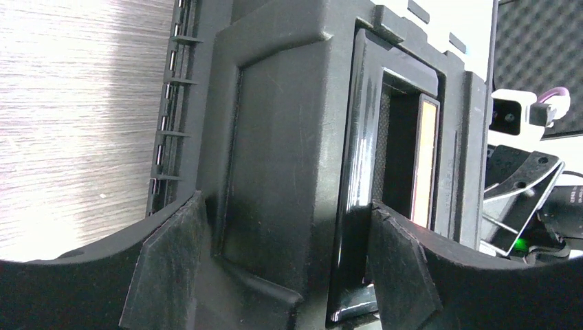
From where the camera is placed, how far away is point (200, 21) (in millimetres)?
173

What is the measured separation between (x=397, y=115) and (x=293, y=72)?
2.61 inches

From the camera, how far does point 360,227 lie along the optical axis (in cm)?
12.8

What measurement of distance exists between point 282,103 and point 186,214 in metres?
0.059

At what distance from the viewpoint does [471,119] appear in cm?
18.4

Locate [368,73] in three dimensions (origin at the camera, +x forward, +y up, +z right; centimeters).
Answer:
(12.8, 4.0, 3.3)

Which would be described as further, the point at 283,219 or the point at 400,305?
the point at 283,219

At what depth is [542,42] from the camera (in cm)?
57.5

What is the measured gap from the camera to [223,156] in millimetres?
146

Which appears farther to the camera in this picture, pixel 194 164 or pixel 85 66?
pixel 85 66

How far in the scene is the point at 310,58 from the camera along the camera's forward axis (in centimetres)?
11.9

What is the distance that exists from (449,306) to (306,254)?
2.15 inches

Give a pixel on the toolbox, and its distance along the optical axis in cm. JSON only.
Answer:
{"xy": [289, 137], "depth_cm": 12.3}

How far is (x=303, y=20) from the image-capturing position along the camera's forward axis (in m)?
0.119

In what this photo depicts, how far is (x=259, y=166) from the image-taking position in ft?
0.433

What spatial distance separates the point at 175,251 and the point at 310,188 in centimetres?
5.2

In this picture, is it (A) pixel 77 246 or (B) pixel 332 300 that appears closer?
(B) pixel 332 300

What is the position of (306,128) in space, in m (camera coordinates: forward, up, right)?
(0.117, 0.015, 0.006)
